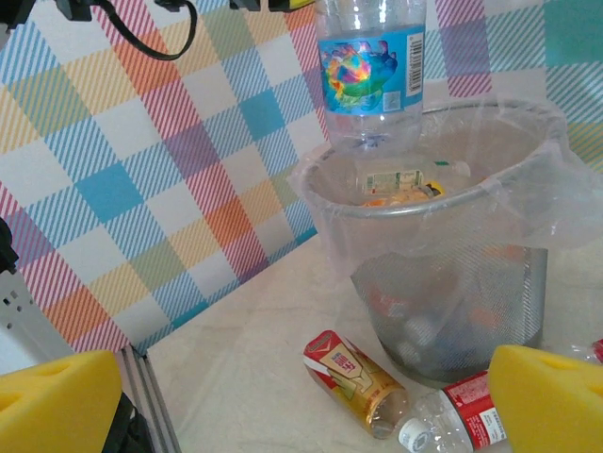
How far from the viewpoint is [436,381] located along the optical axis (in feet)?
1.497

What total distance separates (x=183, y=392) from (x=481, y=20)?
30.58 inches

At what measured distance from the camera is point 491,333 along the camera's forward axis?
0.406 metres

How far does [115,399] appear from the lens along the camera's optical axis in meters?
0.093

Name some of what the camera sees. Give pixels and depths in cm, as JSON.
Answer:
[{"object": "bin", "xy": [443, 202], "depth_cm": 30.5}]

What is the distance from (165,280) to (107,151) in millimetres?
282

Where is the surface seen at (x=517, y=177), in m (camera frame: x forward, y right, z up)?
(0.293, 0.176, 0.040)

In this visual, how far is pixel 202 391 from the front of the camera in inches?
23.35

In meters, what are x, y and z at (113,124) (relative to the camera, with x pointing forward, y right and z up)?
(0.660, -0.329, 0.186)

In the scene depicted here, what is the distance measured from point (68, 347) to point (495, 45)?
2.440ft

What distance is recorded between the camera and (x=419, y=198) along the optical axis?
1.386ft

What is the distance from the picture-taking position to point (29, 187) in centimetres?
61.7

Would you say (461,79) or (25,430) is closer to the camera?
(25,430)

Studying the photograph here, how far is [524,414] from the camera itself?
0.263ft

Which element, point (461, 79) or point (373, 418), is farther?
point (461, 79)

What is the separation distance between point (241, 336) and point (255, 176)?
35.1 centimetres

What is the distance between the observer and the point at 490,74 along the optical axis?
0.627 m

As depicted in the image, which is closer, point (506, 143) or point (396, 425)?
point (396, 425)
